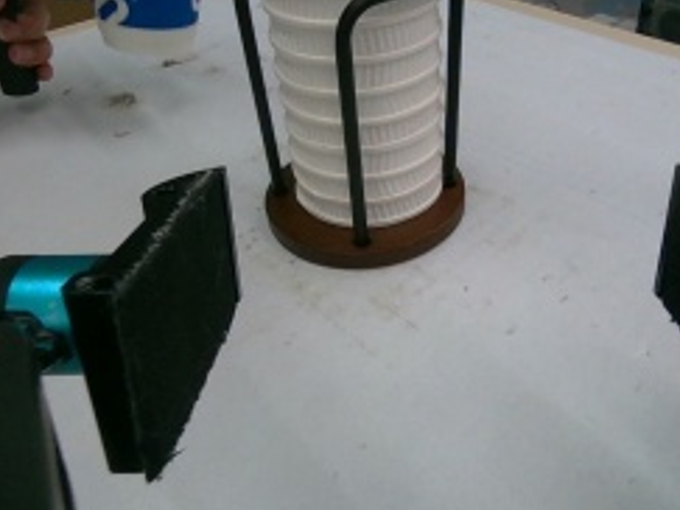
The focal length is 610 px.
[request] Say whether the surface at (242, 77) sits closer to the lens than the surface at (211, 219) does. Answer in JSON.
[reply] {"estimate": false}
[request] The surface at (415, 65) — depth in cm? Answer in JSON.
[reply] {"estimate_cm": 25.5}
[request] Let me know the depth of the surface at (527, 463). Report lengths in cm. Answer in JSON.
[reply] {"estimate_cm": 20.9}
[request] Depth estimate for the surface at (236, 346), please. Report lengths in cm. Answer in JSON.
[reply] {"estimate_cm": 26.6}
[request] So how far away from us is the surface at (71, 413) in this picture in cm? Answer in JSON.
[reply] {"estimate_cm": 24.8}
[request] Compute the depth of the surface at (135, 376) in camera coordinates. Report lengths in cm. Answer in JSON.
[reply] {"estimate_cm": 7.5}
